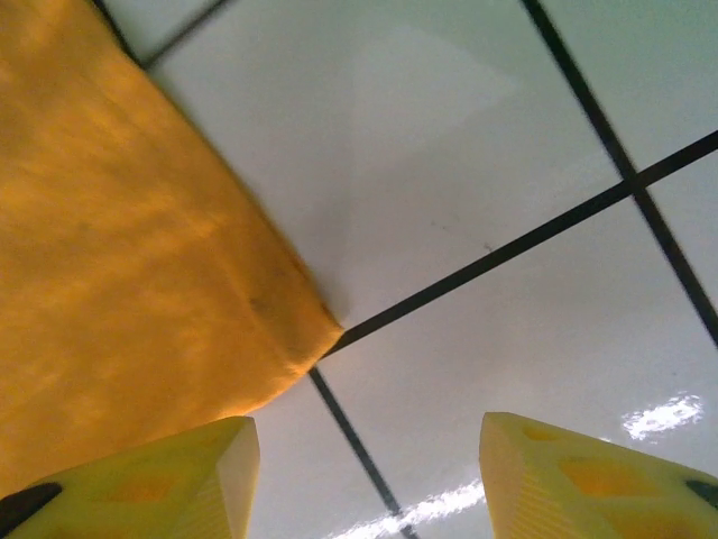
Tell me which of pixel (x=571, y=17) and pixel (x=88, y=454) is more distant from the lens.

Pixel (x=88, y=454), it's more distant.

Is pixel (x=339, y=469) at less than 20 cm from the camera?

Yes.

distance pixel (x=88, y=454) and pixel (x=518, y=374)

Just about 14.8 cm.

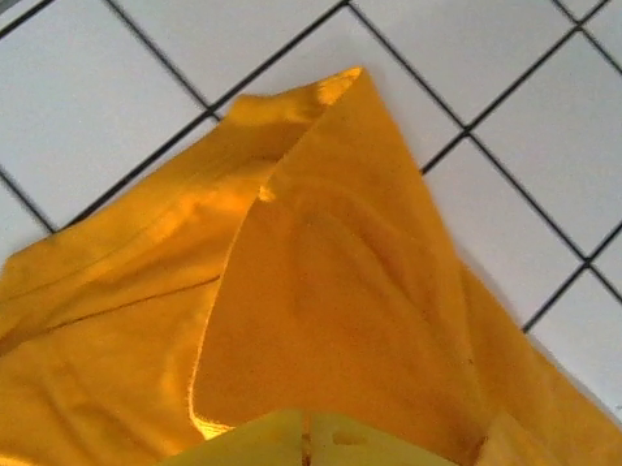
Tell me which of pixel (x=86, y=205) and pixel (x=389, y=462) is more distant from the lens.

Pixel (x=86, y=205), it's more distant.

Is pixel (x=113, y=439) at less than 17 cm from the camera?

No.

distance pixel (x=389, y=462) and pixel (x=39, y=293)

Just about 21.7 cm.

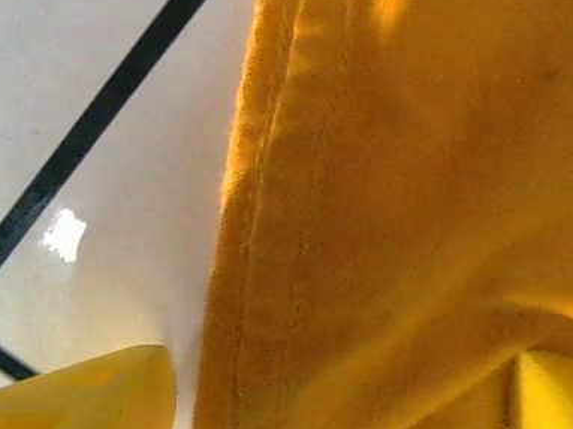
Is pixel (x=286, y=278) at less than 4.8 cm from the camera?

No.

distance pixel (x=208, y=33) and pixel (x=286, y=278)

Just about 3.6 cm.

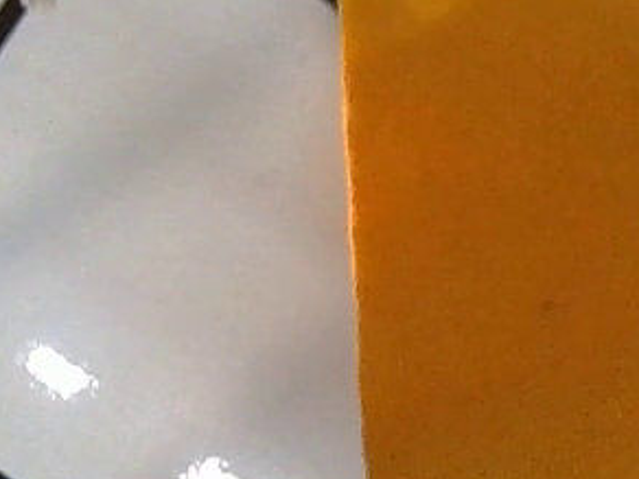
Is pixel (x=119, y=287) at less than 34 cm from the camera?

Yes.

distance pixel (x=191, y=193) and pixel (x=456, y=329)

Just about 4.8 cm.

